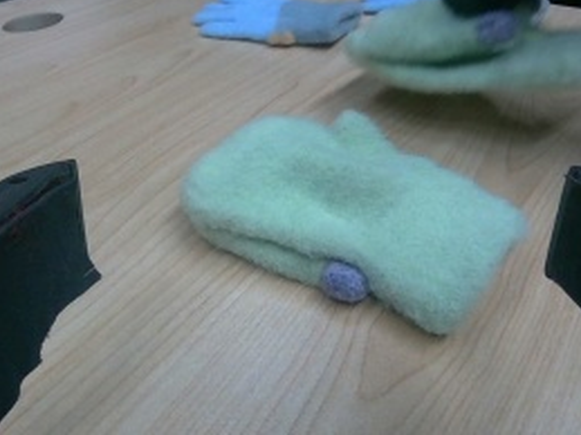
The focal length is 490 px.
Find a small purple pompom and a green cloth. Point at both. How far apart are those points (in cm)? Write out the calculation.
Small purple pompom: at (346, 285), depth ≈ 15.3 cm
Green cloth: at (306, 193), depth ≈ 17.2 cm
Difference across the image ≈ 3.0 cm
Depth difference = 17.2 - 15.3 = 1.9 cm
Distance = sqrt(difference across the image^2 + depth difference^2) = sqrt(3.0^2 + 1.9^2) = 3.6 cm
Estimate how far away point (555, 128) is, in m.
0.239
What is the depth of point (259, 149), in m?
0.188
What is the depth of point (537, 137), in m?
0.232
